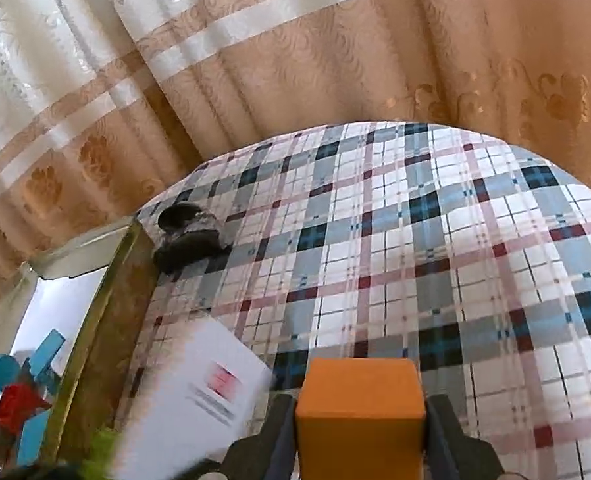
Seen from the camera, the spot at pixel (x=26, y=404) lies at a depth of 23.5 centimetres.
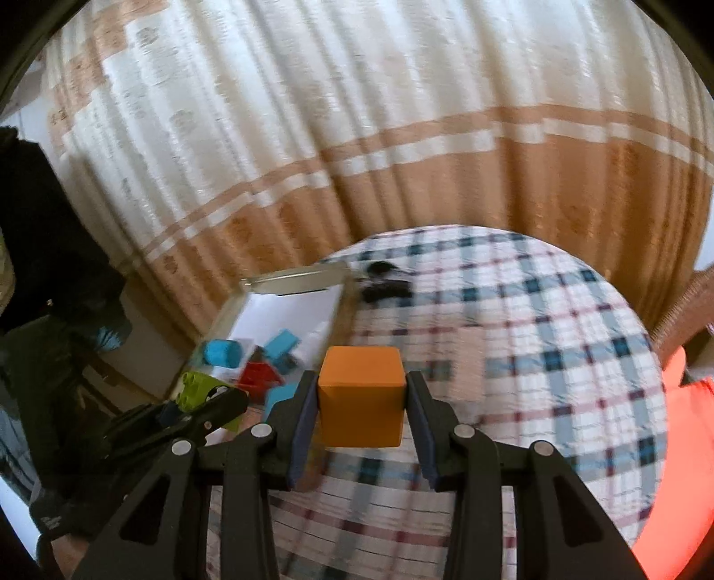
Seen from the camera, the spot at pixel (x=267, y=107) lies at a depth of 45.6 centimetres.
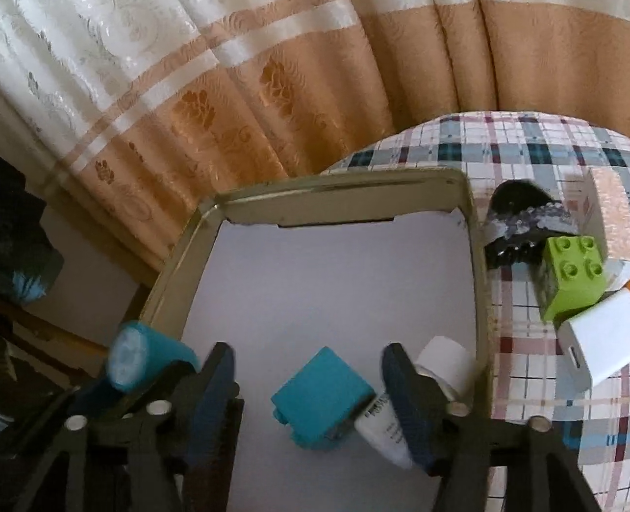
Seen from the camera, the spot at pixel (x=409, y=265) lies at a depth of 18.0 centimetres.
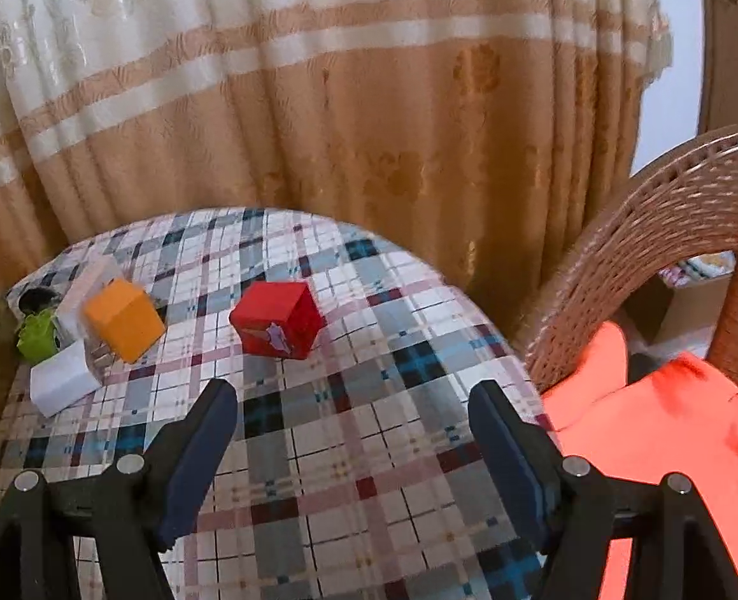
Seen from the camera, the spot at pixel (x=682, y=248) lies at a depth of 26.1 centimetres.
